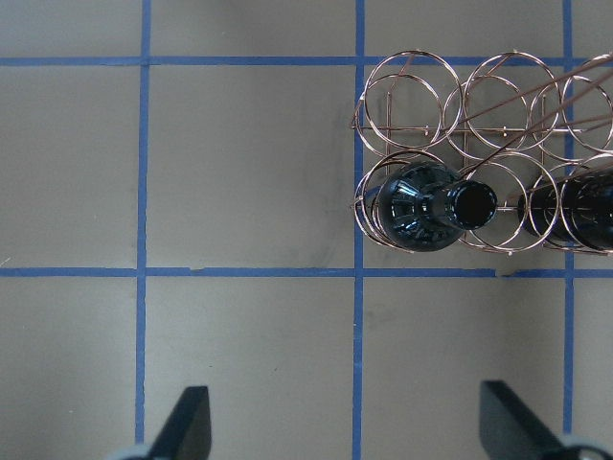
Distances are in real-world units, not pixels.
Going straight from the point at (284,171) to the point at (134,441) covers 34.6 centimetres.
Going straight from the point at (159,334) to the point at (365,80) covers 36.6 centimetres.
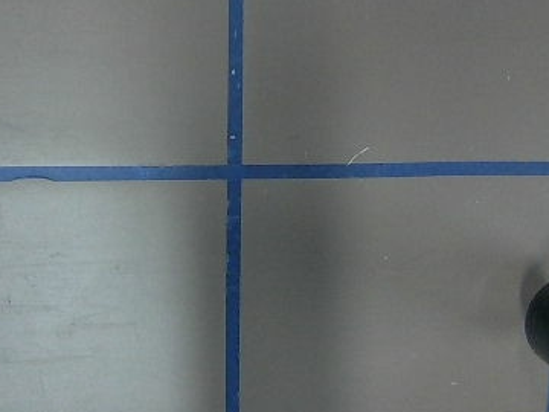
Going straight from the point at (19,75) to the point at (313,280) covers 24.0 centimetres.
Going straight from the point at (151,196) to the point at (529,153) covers 26.3 centimetres.
